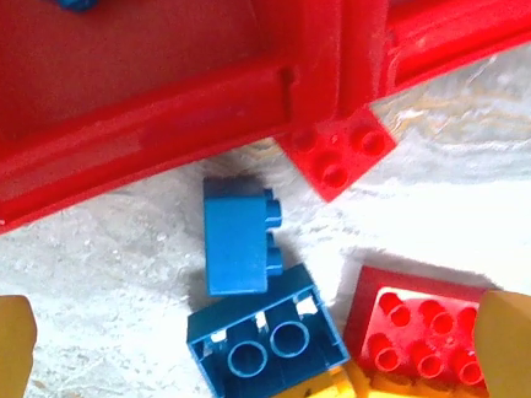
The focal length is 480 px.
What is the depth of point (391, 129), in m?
0.180
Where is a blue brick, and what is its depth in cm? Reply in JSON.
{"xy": [240, 210], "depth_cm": 14.7}
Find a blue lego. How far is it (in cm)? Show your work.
Location: (256, 345)
Opposite edges: (201, 370), (326, 310)
Size in pixels = sqrt((326 - 201)^2 + (370 - 310)^2) = 139 px
Physical size ≈ 4.7 cm
Depth = focal length * physical size / size in pixels = 480 * 4.7 / 139 = 16.2 cm
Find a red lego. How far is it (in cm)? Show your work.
Location: (408, 327)
Opposite edges: (411, 377), (424, 277)
Size in pixels = sqrt((424 - 411)^2 + (377 - 277)^2) = 101 px
Physical size ≈ 3.6 cm
Depth = focal length * physical size / size in pixels = 480 * 3.6 / 101 = 17.1 cm
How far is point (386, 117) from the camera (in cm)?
18.0
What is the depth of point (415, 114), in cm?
18.0
